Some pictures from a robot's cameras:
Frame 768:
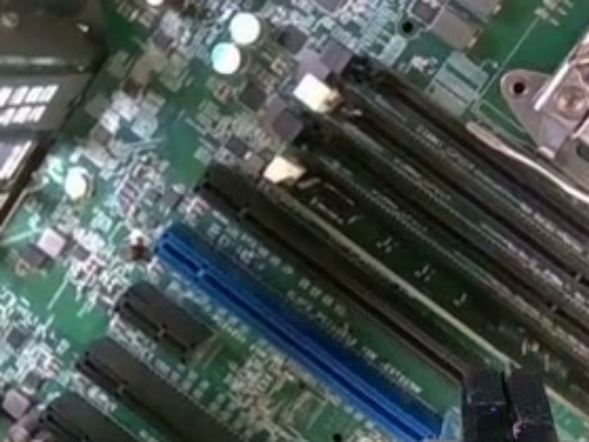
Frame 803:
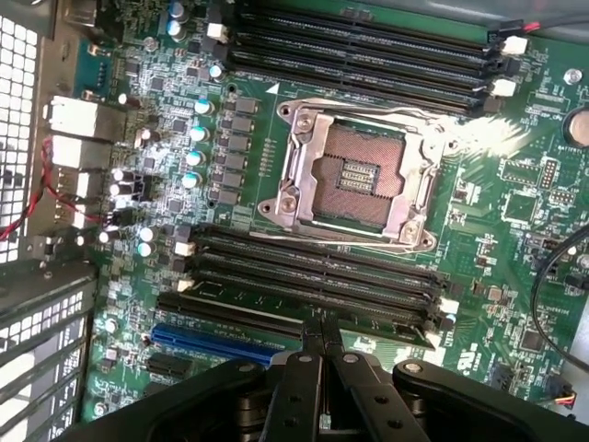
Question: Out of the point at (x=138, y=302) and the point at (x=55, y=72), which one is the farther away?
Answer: The point at (x=138, y=302).

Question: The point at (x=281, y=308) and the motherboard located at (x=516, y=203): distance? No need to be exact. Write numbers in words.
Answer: One hundred forty-one millimetres.

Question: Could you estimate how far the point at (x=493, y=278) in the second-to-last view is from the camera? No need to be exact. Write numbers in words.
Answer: Two hundred eleven millimetres.

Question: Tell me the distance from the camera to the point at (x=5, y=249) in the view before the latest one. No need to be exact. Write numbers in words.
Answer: Two hundred fifty-four millimetres.

